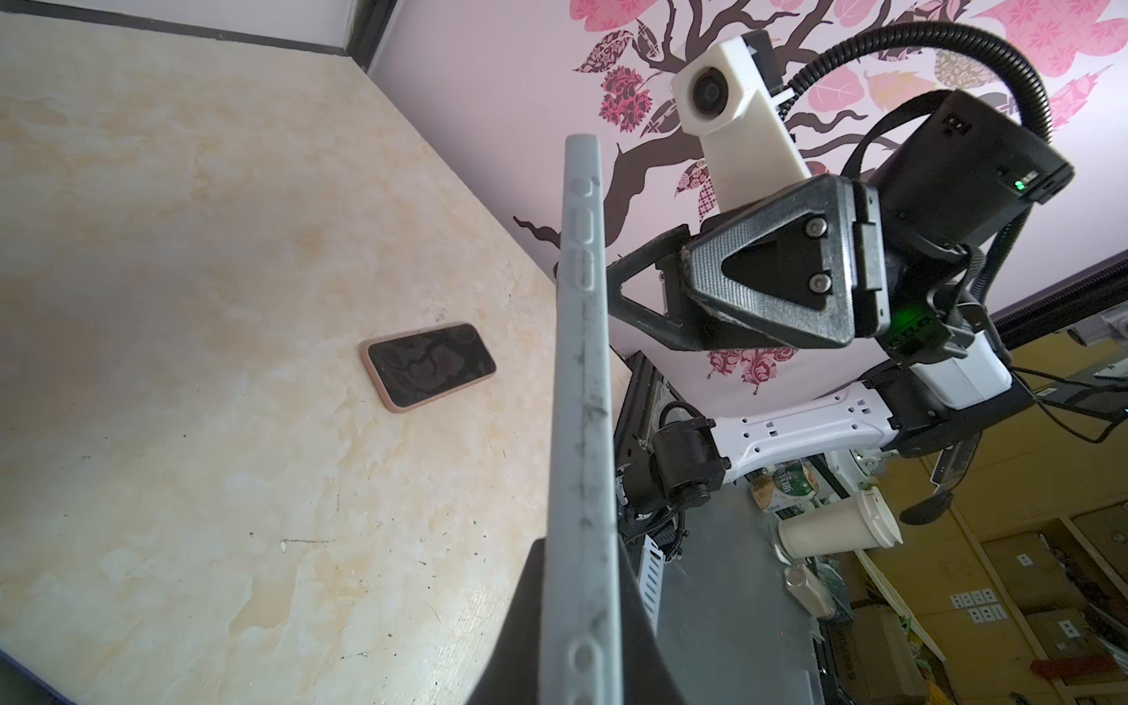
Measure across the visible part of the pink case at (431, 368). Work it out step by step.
Real size ~ 7.4 cm
Edges: (417, 333), (442, 396)
Size in the image = sqrt((442 - 417)**2 + (396 - 333)**2) = 68 px
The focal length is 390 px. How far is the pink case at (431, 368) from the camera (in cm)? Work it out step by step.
Depth = focal length * real size / size in the image = 390 * 7.4 / 68 = 42.4 cm
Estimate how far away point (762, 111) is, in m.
0.187
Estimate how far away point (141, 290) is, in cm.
29.8
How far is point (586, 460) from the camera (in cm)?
6.4
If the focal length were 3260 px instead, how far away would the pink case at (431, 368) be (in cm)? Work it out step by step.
Depth = focal length * real size / size in the image = 3260 * 7.4 / 68 = 354.8 cm
